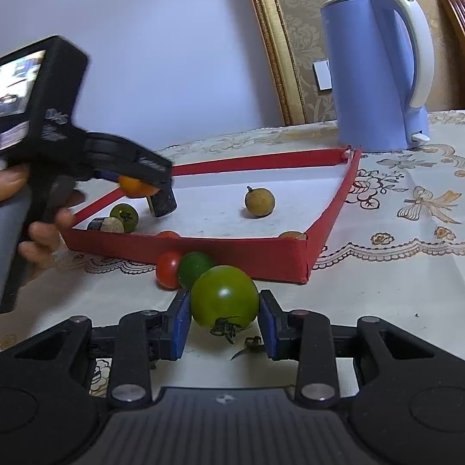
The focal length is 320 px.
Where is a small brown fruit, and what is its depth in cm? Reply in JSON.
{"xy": [260, 202], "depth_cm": 30.3}
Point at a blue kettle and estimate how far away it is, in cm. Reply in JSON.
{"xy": [379, 44], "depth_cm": 34.4}
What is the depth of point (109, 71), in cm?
105.7
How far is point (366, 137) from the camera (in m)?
0.41
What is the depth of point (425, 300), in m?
0.15
